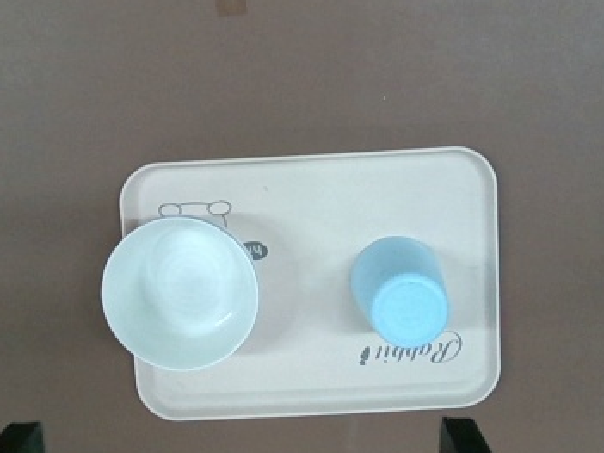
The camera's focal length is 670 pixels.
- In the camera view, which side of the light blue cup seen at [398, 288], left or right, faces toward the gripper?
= left
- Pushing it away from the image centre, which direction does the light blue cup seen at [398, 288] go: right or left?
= right
